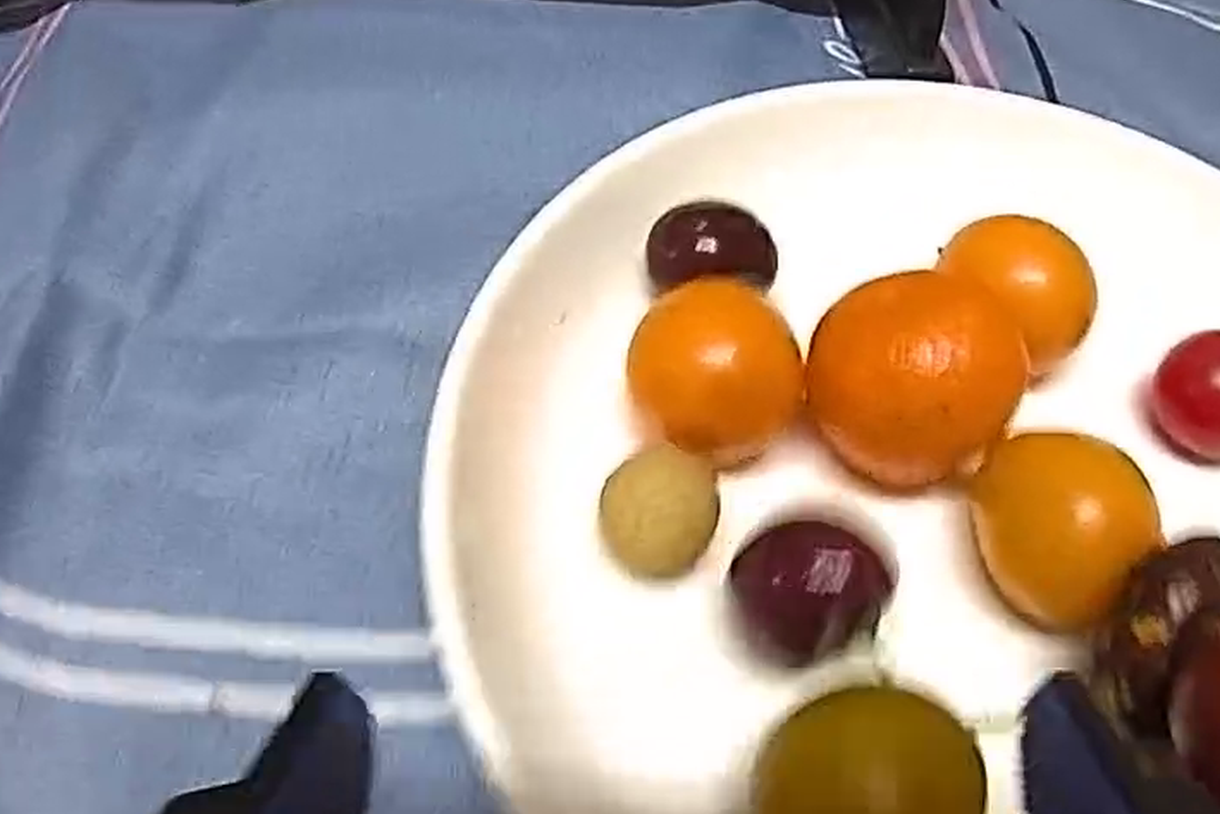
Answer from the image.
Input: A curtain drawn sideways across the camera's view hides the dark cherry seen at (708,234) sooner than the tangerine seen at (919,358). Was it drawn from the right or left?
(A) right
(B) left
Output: B
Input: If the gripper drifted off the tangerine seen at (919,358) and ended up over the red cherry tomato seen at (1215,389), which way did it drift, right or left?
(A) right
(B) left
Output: A
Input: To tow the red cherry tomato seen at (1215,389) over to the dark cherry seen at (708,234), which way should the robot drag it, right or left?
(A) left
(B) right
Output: A
